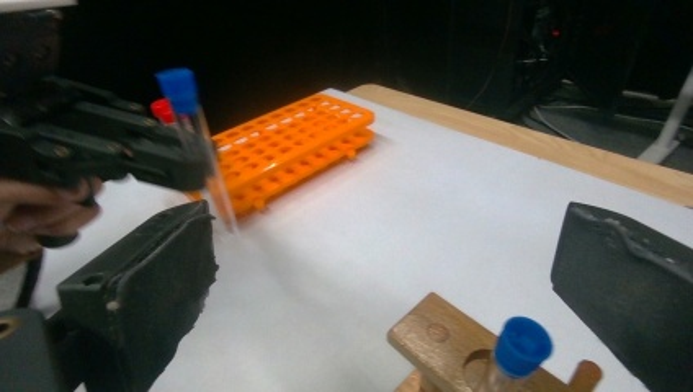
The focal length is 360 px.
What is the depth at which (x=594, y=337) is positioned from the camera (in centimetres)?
24.2

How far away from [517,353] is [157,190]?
0.457m

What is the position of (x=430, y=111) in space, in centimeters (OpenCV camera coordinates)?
(14.1, -13.9, 59.0)

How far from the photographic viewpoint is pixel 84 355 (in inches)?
2.30

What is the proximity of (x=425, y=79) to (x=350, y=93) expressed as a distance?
3.569 feet

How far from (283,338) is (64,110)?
0.678 feet

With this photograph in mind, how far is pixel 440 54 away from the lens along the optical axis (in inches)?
61.26

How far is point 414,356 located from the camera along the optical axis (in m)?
0.162

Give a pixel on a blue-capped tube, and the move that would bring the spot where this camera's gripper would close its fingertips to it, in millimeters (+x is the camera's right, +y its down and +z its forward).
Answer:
[514, 350], offset (48, 46, 7)

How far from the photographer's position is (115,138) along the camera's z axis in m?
0.213

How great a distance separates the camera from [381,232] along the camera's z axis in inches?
13.76

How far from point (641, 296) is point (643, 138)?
1935 millimetres

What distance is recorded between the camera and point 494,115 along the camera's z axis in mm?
1630

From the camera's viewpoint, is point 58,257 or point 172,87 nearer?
point 172,87

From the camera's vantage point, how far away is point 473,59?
4.910 ft

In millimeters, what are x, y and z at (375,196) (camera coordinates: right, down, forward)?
(32, 1, 395)

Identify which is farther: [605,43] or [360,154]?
[605,43]

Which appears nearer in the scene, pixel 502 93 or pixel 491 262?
pixel 491 262
